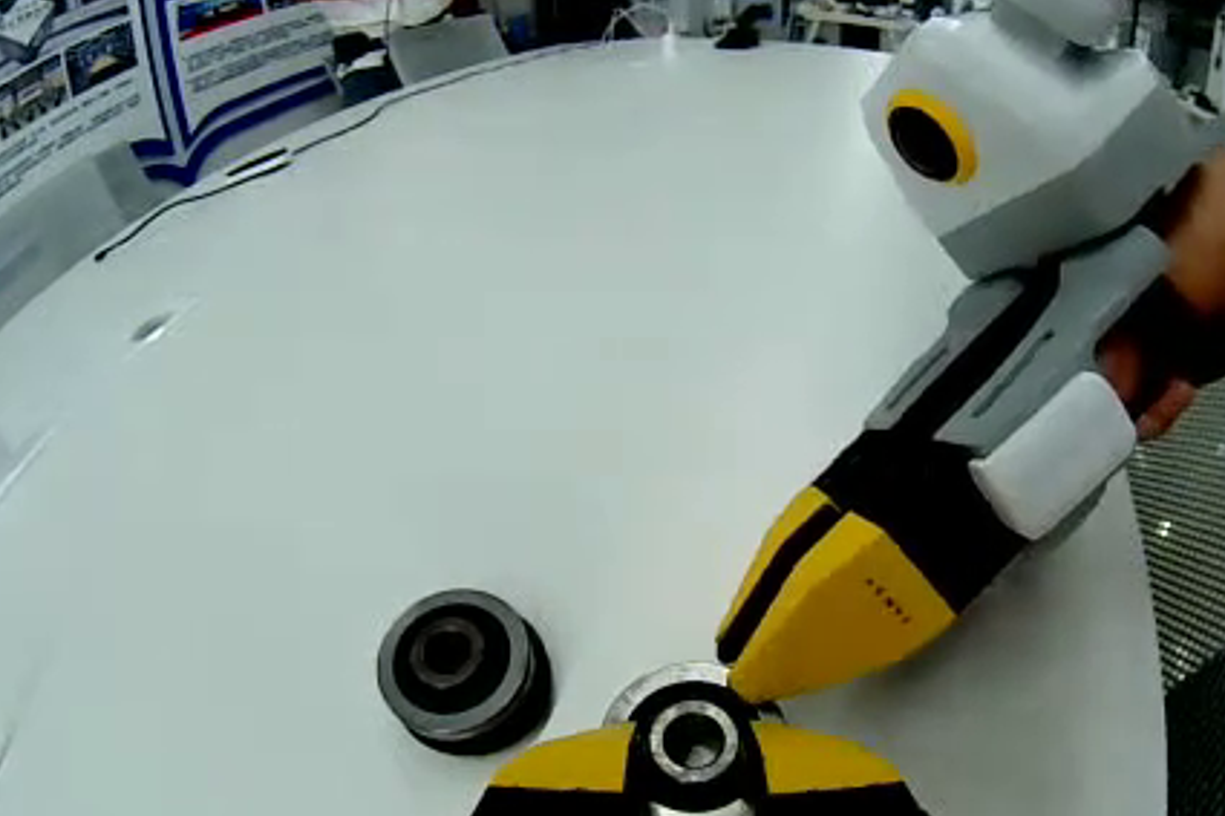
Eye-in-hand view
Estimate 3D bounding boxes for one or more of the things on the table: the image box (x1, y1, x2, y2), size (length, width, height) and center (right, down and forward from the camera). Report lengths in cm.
1. black round bearing: [378, 591, 553, 755]; [4.1, 3.9, 2.2]; [-3.8, 6.8, 14.1] cm

